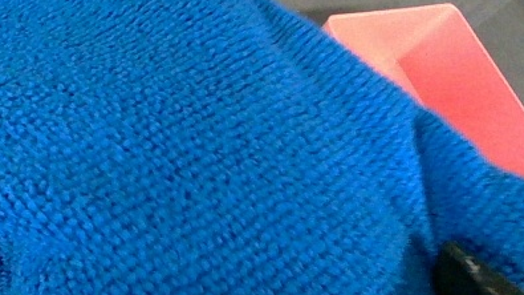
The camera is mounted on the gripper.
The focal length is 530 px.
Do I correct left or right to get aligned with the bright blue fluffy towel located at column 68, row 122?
left

